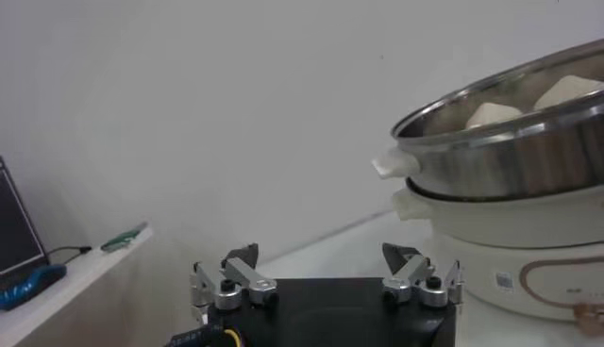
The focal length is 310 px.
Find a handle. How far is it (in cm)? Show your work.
Position in the image: (394, 164)
Opposite edges: (380, 175), (413, 155)
Span in the image = √((413 − 380)² + (175 − 155)²) = 39 px
Physical span ≈ 4.3 cm
Distance = focal length × physical span ÷ span in the image = 310 × 4.3 ÷ 39 = 34.2 cm
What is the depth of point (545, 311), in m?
0.300
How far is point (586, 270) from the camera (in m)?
0.268
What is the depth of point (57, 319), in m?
0.801
